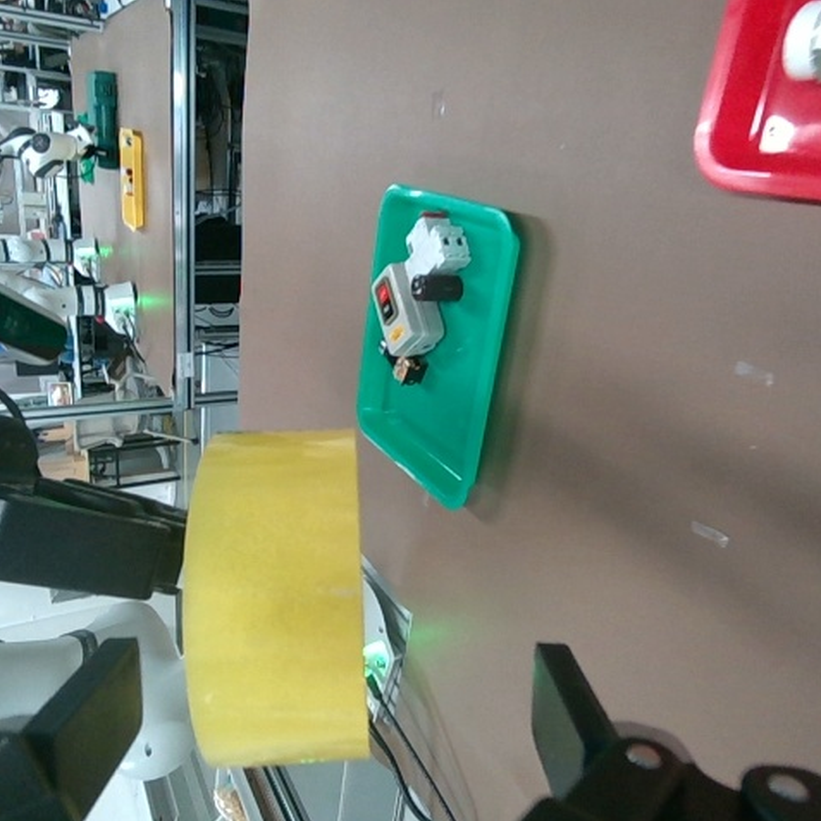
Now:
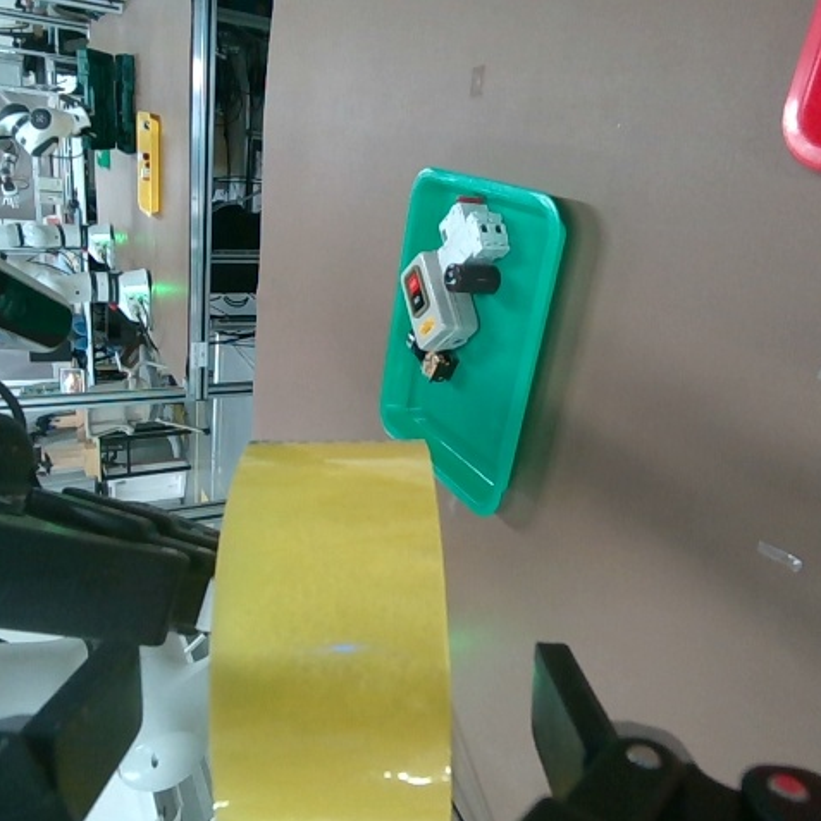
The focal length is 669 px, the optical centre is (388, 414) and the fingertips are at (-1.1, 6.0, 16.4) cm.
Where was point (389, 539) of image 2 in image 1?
[335, 508]
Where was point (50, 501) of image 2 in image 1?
[55, 487]
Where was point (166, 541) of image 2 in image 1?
[151, 517]
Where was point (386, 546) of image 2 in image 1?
[333, 514]
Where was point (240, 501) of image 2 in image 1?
[206, 478]
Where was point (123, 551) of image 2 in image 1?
[116, 523]
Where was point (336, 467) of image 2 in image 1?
[290, 447]
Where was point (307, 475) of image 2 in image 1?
[265, 455]
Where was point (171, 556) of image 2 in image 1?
[155, 527]
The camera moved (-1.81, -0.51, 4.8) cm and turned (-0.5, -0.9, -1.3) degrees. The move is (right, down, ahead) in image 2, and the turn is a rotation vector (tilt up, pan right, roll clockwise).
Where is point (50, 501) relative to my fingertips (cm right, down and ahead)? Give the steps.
In image 1: (55, 487)
Lens distortion: small
Corrected for the turn = (55, 487) rotated by (0.5, 0.9, 1.3) degrees = (67, 473)
Disparity in y = 473 − 501 = -28 px
Pixels from centre = 473 − 414 = 59 px
Depth = (focal length × move down − pixels from centre × move ahead) / disparity = (669 × (-0.51) − 59 × 4.8) / (-28) = (-341.19 − 283.2) / (-28) = -624.39 / (-28) = 22.3 cm
Right of the camera = (x − centre x) × depth / focal length = (50 − 388) × 22.3 / 669 = -11.3 cm
Down from the camera = (y − centre y) × depth / focal length = (501 − 414) × 22.3 / 669 = 2.9 cm
Offset = (right, down, depth) − fingertips = (-11.3, 2.9, 22.3) − (-1.1, 6.0, 16.4) = (-10.2, -3.1, 5.9) cm
Between the fingers? no
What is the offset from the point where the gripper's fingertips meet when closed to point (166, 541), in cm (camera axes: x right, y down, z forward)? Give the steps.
In image 1: (151, 517)
Lens distortion: small
Corrected for the turn = (151, 517) rotated by (0.5, 0.9, 1.3) degrees = (161, 505)
Disparity in y = 505 − 541 = -36 px
Pixels from centre = 505 − 414 = 91 px
Depth = (focal length × move down − pixels from centre × move ahead) / disparity = (669 × (-0.51) − 91 × 4.8) / (-36) = (-341.19 − 436.8) / (-36) = -777.99 / (-36) = 21.6 cm
Right of the camera = (x − centre x) × depth / focal length = (166 − 388) × 21.6 / 669 = -7.2 cm
Down from the camera = (y − centre y) × depth / focal length = (541 − 414) × 21.6 / 669 = 4.1 cm
Offset = (right, down, depth) − fingertips = (-7.2, 4.1, 21.6) − (-1.1, 6.0, 16.4) = (-6.1, -1.9, 5.2) cm
Between the fingers? no
